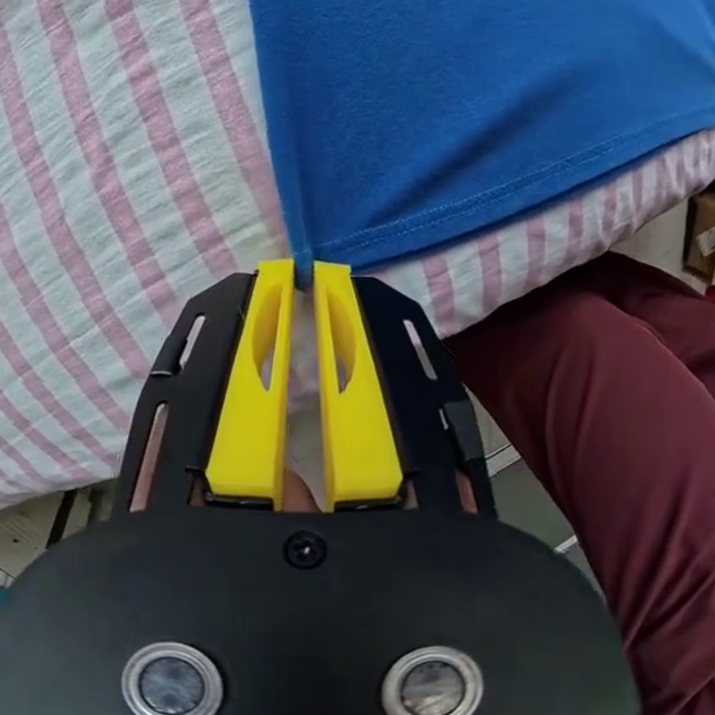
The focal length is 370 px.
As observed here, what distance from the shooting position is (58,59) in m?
0.098

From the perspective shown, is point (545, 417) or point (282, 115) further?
point (545, 417)

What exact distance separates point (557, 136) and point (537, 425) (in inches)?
10.19

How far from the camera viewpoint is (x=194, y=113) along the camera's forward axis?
5.34 inches

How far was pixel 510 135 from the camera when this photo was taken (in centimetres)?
17.4

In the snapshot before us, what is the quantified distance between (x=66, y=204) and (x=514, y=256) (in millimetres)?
269

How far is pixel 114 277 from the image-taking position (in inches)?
6.51

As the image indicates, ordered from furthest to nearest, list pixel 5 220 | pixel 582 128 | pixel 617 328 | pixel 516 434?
pixel 516 434, pixel 617 328, pixel 582 128, pixel 5 220

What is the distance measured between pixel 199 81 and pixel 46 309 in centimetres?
15.5

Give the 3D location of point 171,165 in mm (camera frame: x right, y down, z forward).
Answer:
(-89, -91, 145)

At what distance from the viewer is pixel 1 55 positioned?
8.2cm

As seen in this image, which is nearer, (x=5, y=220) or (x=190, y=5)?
(x=190, y=5)

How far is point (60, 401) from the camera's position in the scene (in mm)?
194

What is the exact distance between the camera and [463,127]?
16.6 cm

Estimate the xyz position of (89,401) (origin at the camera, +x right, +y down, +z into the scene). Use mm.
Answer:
(-170, 38, 200)

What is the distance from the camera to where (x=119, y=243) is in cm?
15.7

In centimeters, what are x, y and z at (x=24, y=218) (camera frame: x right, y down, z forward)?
(-17.8, -6.4, 13.3)

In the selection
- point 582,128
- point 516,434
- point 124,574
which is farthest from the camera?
point 516,434

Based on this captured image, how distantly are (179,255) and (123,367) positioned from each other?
82mm

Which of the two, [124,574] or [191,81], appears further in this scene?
[191,81]

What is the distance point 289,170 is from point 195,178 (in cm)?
4.8

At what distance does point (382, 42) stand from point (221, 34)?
0.080 meters

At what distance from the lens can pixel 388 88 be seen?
148 mm
